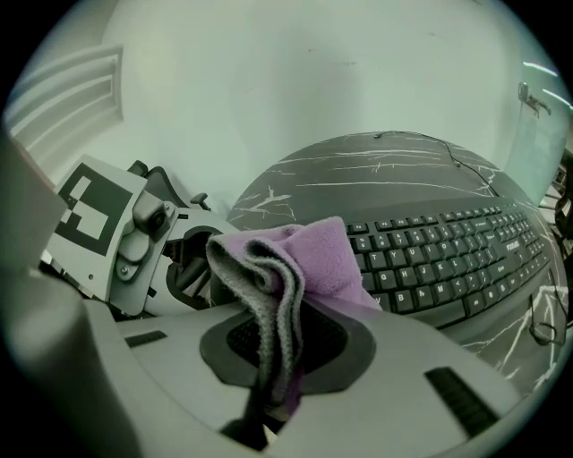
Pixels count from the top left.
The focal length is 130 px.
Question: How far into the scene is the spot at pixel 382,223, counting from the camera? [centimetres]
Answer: Around 12.9 centimetres.

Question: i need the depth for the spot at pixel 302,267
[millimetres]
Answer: Around 87 millimetres.

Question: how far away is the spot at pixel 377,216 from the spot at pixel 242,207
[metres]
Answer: Around 0.259 metres.

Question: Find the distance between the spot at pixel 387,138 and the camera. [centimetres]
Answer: Around 35.9 centimetres.

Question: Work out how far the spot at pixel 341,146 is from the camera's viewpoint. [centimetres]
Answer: Around 38.5 centimetres.

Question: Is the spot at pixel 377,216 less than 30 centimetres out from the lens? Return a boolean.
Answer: True

